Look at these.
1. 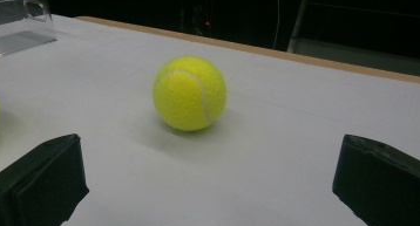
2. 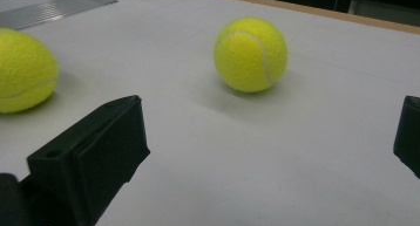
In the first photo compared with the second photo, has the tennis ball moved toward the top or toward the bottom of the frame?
Toward the bottom.
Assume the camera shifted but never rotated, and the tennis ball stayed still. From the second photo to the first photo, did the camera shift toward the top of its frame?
Yes.
